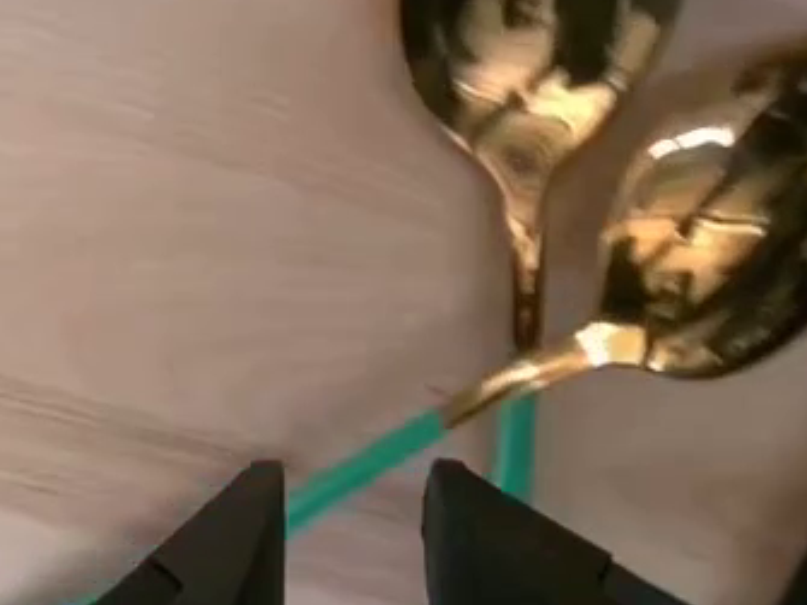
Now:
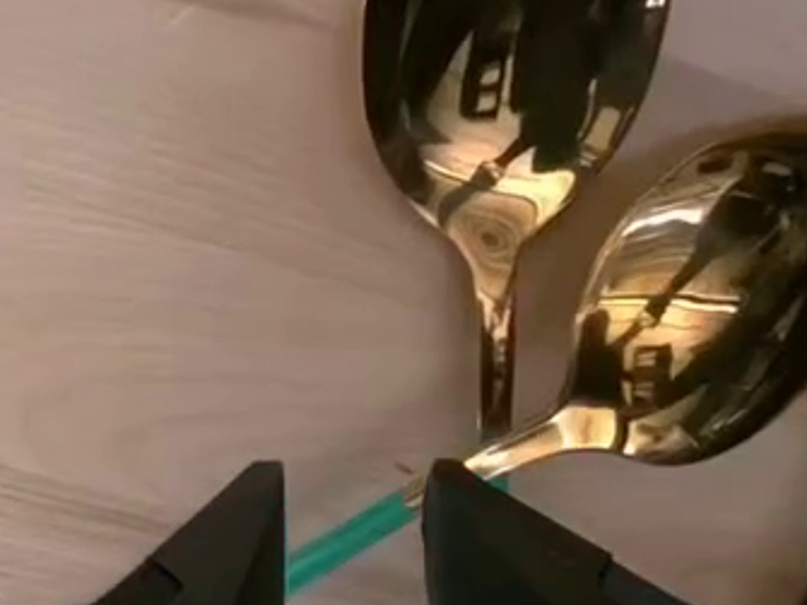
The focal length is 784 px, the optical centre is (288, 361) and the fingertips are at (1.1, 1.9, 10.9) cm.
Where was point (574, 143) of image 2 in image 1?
[606, 62]
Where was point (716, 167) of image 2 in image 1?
[750, 86]
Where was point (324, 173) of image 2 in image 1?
[358, 98]
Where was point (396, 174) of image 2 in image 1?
[427, 97]
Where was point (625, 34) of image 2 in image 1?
out of view
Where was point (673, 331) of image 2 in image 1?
[699, 253]
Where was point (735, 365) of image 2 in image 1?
[760, 286]
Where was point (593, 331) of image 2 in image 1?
[621, 252]
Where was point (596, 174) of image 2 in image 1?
[628, 94]
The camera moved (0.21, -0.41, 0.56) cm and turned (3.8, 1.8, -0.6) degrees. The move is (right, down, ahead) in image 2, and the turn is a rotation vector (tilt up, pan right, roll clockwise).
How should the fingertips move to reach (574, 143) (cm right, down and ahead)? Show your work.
In image 1: (606, 62)
Lens distortion: small
With the camera's turn undone = (606, 62) rotated by (-3.8, -1.8, 0.6) degrees = (574, 126)
Disparity in y = 126 - 143 = -17 px
Pixels from centre = 126 - 361 = -235 px
Depth = (focal length * move down - pixels from centre * move ahead) / disparity = (784 * (-0.41) - (-235) * 0.56) / (-17) = (-321.44 - (-131.6)) / (-17) = -189.84 / (-17) = 11.2 cm
Right of the camera = (x - centre x) * depth / focal length = (574 - 288) * 11.2 / 784 = 4.1 cm
Down from the camera = (y - centre y) * depth / focal length = (143 - 361) * 11.2 / 784 = -3.1 cm
Offset = (right, down, depth) - fingertips = (4.1, -3.1, 11.2) - (1.1, 1.9, 10.9) = (3.0, -5.0, 0.3) cm
Is that point where the fingertips would close? no
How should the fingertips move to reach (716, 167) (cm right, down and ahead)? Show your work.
In image 1: (750, 86)
Lens distortion: small, but the point shifts too little to triangulate reliably
Estimated depth ≈ 11.5 cm
Right of the camera = (x - centre x) * depth / focal length = (716 - 288) * 11.5 / 784 = 6.3 cm
Down from the camera = (y - centre y) * depth / focal length = (167 - 361) * 11.5 / 784 = -2.8 cm
Offset = (right, down, depth) - fingertips = (6.3, -2.8, 11.5) - (1.1, 1.9, 10.9) = (5.2, -4.7, 0.6) cm
Is that point where the fingertips would close? no
